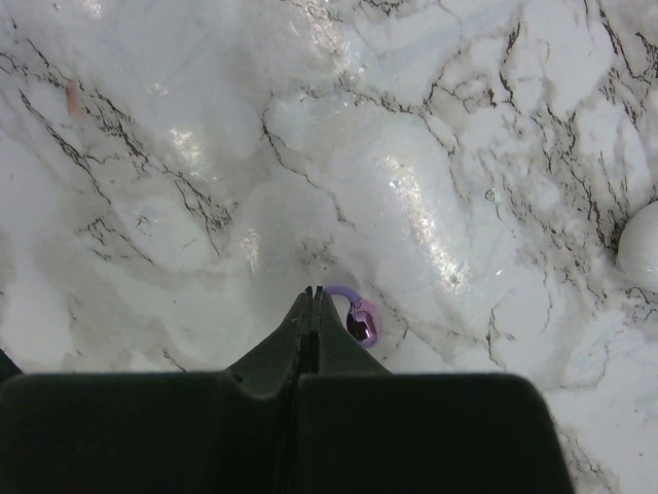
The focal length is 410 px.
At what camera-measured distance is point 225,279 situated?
0.551ft

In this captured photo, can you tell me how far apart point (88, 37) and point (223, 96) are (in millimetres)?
49

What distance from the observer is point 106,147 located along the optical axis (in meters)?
0.150

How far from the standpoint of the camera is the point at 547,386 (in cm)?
19.1

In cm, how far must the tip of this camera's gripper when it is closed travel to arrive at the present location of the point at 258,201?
4.6

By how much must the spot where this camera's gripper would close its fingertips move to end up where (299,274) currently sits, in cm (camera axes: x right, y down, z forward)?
(-0.7, -0.9, 1.9)

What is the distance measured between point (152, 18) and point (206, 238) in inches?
3.15

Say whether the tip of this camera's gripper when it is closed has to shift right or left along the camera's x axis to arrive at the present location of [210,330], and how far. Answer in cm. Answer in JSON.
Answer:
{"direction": "left", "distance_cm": 4.7}

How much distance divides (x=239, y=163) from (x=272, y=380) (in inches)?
4.00

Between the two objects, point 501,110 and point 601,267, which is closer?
point 501,110

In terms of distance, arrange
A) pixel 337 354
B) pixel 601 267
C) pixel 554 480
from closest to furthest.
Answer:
pixel 554 480 → pixel 337 354 → pixel 601 267

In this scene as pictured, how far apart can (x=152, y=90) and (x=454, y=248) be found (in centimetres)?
13.2

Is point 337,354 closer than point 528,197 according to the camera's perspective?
Yes

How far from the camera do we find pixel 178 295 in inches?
6.65

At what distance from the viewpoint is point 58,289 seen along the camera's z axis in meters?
0.166

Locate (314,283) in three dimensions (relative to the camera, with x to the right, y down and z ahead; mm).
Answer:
(-7, 14, 170)

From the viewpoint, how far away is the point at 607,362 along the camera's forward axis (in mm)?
188

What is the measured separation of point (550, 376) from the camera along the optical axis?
189 mm

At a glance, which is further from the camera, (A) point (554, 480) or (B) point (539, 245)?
(B) point (539, 245)

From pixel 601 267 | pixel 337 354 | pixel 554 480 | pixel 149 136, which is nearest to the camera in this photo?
pixel 554 480

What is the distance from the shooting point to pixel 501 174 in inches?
6.28

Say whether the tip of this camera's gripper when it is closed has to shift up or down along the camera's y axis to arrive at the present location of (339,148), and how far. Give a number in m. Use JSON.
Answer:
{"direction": "up", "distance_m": 0.058}

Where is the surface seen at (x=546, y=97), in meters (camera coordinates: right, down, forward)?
(0.081, -0.058, 0.152)

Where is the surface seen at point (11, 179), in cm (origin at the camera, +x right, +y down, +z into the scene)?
(-12.2, -2.7, 15.2)

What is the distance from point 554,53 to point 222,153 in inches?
5.07

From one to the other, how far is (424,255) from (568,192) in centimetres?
6.3

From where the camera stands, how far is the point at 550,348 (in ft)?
0.606
